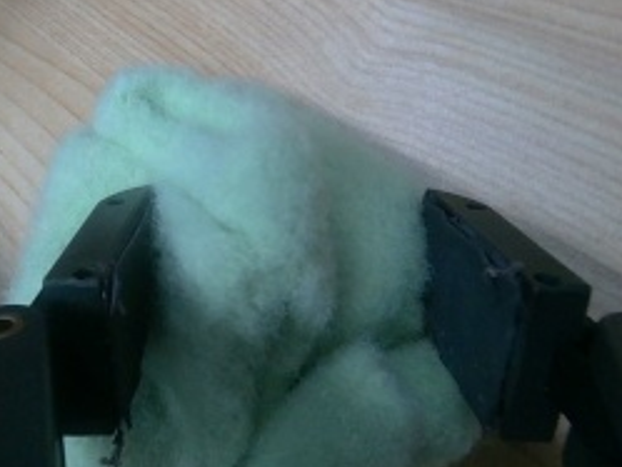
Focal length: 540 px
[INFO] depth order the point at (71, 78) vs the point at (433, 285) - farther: point at (71, 78)
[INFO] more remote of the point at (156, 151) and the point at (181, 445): point at (156, 151)
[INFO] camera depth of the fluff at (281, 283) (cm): 8
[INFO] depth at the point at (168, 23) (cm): 15
